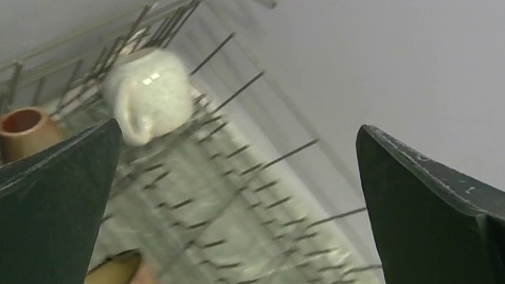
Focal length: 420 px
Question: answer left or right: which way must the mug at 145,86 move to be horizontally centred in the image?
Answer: right

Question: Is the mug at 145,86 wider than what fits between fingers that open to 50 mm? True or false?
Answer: true

